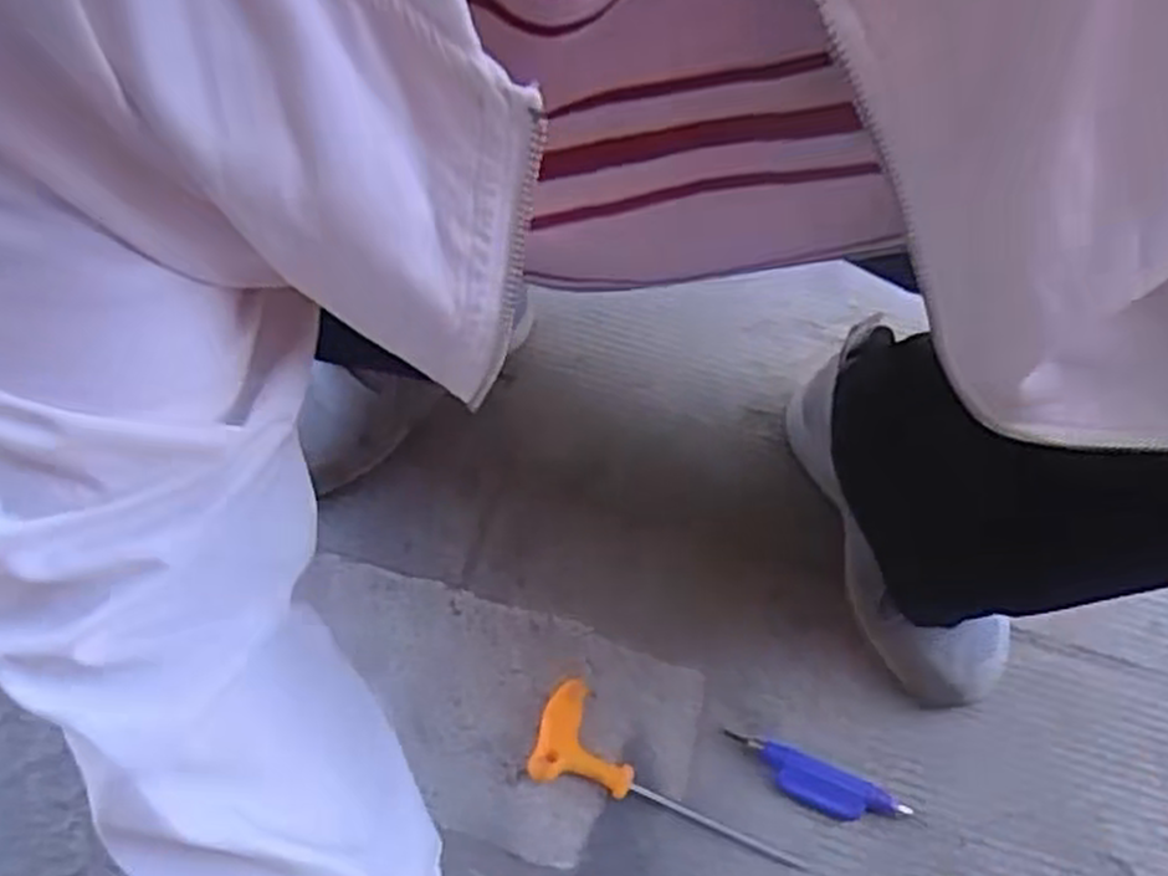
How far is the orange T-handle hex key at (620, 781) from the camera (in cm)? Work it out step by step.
Opposite edges: (567, 679), (801, 870)
Actual span across the view ≈ 18.0 cm
Span in pixels = sqrt((801 - 567)^2 + (870 - 679)^2) = 302 px
Focal length ≈ 970 px
Depth = focal length * actual span / span in pixels = 970 * 18.0 / 302 = 57.8 cm
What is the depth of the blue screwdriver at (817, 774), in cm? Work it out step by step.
Opposite edges: (722, 731), (914, 813)
Actual span across the view ≈ 12.4 cm
Span in pixels = sqrt((914 - 722)^2 + (813 - 731)^2) = 209 px
Depth = focal length * actual span / span in pixels = 970 * 12.4 / 209 = 57.6 cm
